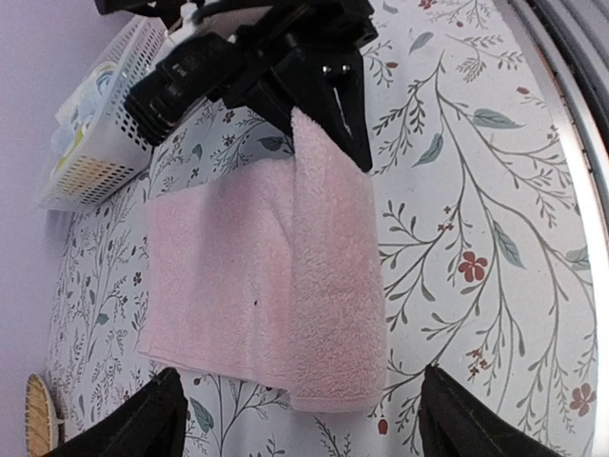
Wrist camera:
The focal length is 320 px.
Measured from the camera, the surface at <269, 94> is 6.7 inches away.
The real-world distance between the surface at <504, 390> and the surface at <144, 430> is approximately 6.0 inches.
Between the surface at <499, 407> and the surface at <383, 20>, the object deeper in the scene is the surface at <383, 20>.
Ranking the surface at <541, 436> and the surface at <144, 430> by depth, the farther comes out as the surface at <541, 436>.
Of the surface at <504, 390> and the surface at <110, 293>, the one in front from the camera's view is the surface at <504, 390>.
